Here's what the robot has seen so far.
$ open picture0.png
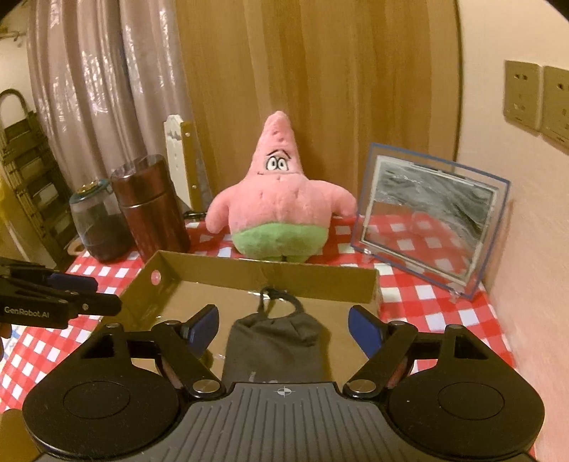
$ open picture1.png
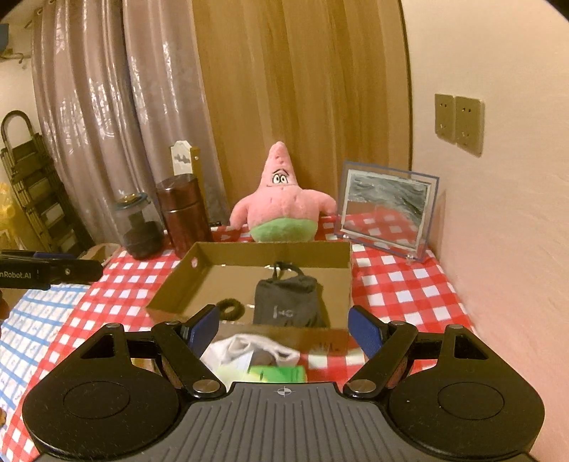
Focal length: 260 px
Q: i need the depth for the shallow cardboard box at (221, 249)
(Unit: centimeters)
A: 57.1
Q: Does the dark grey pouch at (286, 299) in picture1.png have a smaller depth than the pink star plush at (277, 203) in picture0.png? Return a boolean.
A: False
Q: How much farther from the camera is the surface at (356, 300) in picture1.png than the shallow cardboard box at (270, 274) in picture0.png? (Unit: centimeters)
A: 9.0
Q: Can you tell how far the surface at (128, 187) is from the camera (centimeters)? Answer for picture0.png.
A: 38.2
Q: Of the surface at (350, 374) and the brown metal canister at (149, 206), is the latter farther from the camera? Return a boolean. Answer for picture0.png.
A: True
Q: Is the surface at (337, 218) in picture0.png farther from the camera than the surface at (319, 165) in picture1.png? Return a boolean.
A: False
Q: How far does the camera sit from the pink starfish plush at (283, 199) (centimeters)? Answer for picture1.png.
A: 55.8
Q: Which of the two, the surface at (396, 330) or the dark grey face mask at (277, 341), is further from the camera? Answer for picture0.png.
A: dark grey face mask at (277, 341)
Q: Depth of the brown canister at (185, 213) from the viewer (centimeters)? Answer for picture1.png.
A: 58.7
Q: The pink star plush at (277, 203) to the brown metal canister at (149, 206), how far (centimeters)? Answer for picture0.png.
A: 22.3
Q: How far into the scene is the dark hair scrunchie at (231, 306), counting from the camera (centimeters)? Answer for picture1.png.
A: 47.9
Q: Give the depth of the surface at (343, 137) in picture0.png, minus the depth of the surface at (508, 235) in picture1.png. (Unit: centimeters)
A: 17.5
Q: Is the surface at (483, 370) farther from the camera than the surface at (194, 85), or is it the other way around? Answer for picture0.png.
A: surface at (194, 85)
